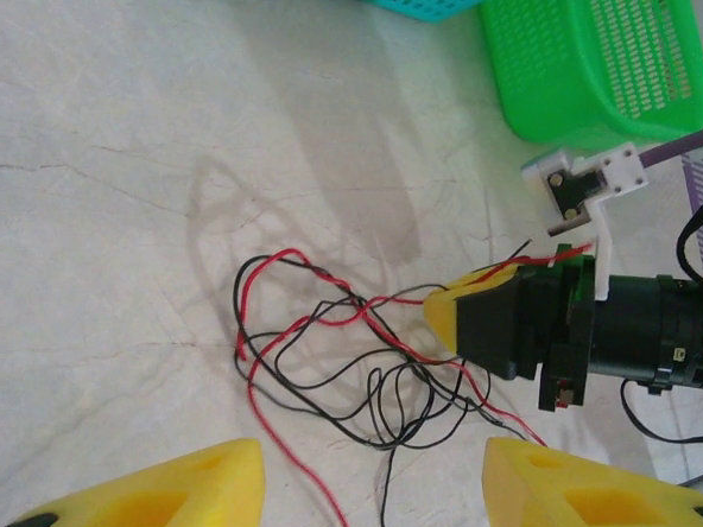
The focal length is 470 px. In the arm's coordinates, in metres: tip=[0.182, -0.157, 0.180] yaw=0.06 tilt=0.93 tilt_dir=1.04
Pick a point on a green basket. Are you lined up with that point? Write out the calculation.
Green basket: at (581, 58)
Going straight down, the gripper lands at: (166, 438)
Gap right in the picture ~ 0.224 m
Gap up in the picture ~ 0.252 m
Picture right, in the arm's axes = (cos(yaw), sin(yaw)) = (cos(0.06), sin(0.06)) = (0.998, 0.060)
Picture up, in the arm's axes = (-sin(yaw), cos(yaw)) = (-0.060, 0.998)
Move = gap right * picture right + gap up * picture up = 0.224 * (0.998, 0.060) + 0.252 * (-0.060, 0.998) = (0.208, 0.265) m
Goal = tip + move = (0.182, -0.157) + (0.208, 0.265) = (0.390, 0.108) m
Distance to move = sqrt(0.208**2 + 0.265**2) = 0.337 m
Lined up (within 0.02 m)? 0.337 >= 0.02, so no
